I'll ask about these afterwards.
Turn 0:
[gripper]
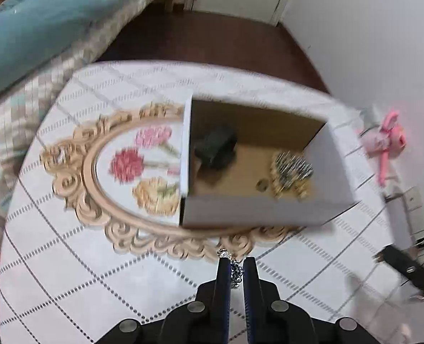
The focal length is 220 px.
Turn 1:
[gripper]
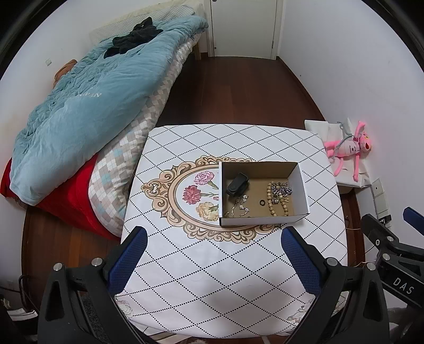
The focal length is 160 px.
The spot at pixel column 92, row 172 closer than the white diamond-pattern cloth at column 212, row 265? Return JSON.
{"result": false}
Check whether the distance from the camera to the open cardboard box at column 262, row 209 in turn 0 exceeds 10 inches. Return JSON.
{"result": false}
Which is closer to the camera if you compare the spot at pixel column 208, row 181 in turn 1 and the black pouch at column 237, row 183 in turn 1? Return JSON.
{"result": "black pouch at column 237, row 183 in turn 1"}
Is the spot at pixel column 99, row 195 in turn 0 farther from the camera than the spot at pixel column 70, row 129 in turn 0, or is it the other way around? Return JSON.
{"result": "spot at pixel column 70, row 129 in turn 0"}
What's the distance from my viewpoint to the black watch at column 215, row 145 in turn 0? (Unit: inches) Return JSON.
{"result_in": 8.3}
